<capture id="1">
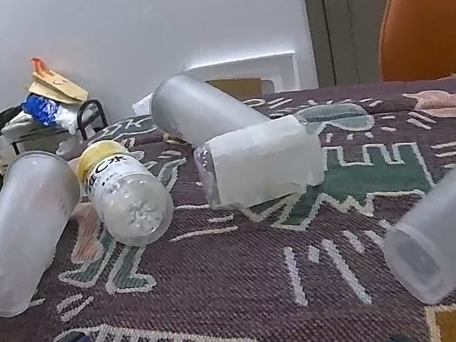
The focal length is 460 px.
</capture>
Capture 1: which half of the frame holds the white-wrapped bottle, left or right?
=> left
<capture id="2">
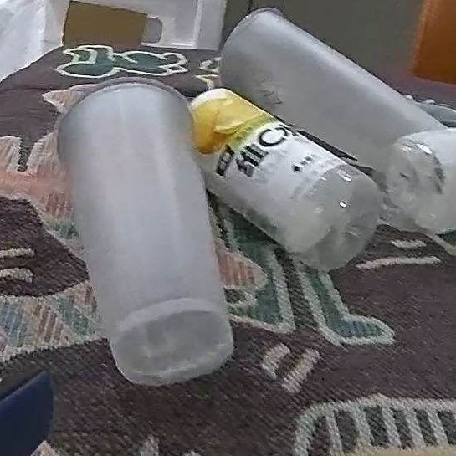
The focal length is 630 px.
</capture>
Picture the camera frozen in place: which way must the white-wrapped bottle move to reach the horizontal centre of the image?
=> left
